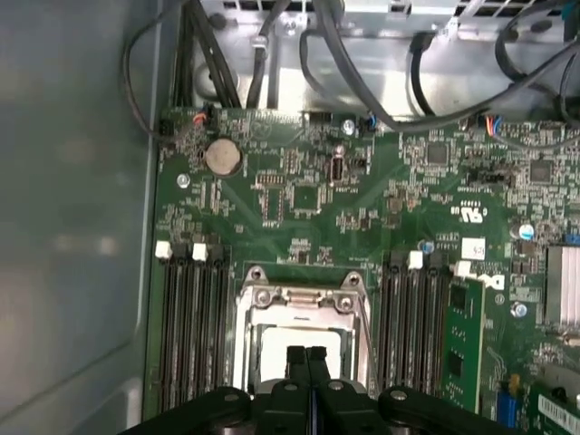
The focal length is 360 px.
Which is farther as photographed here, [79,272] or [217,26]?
[217,26]

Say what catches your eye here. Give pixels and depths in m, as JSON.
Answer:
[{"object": "cpu", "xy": [270, 340], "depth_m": 0.198}, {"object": "grey case wall", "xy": [73, 227], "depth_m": 0.144}, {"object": "green motherboard", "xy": [299, 194], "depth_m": 0.208}, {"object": "cover", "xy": [299, 297], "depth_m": 0.200}, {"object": "green module", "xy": [458, 344], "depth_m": 0.182}]

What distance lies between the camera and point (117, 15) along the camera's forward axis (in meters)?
0.166

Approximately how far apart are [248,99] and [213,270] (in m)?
0.107

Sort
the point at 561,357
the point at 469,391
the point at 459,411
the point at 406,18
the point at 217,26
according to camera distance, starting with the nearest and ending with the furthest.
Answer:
the point at 459,411
the point at 406,18
the point at 469,391
the point at 561,357
the point at 217,26

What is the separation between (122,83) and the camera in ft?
0.573

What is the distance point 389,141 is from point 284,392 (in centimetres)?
15.1

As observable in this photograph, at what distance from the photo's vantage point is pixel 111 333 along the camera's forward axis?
176 mm

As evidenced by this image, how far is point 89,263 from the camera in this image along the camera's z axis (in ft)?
0.510

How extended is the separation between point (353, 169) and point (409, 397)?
12.9cm

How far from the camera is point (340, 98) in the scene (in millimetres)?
221

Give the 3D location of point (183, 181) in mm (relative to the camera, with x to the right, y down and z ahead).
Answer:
(-61, -23, 210)

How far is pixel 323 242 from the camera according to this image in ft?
0.677

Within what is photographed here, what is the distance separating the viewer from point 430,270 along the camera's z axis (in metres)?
0.189

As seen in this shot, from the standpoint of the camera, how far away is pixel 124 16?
17.2 centimetres

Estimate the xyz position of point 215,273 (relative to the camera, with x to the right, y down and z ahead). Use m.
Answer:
(-0.042, 0.030, 0.207)

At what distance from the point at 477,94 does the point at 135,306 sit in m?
0.237

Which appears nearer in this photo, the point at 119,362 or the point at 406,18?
the point at 406,18
